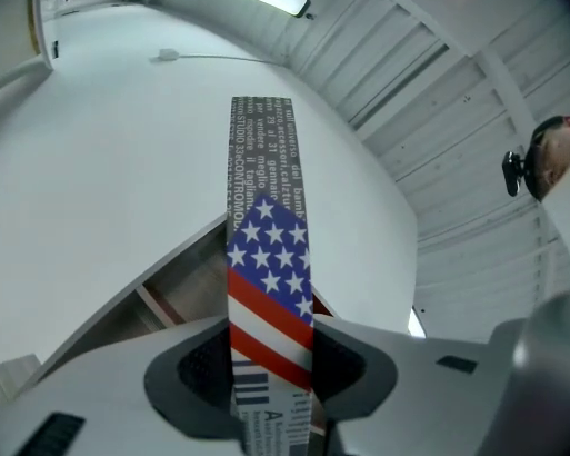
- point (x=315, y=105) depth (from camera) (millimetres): 1212
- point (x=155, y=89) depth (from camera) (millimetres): 474
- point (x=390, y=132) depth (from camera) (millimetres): 1346
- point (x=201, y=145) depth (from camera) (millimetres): 500
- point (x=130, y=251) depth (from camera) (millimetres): 291
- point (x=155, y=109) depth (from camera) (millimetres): 446
